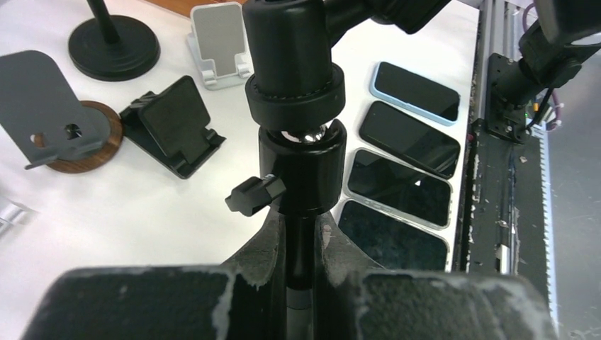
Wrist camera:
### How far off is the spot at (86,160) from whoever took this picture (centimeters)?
34.2

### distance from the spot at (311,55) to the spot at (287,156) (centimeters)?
2.8

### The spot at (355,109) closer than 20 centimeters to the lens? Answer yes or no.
No

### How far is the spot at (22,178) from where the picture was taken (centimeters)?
33.2

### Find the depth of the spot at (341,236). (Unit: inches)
4.0

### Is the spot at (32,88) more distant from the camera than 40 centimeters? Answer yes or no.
No

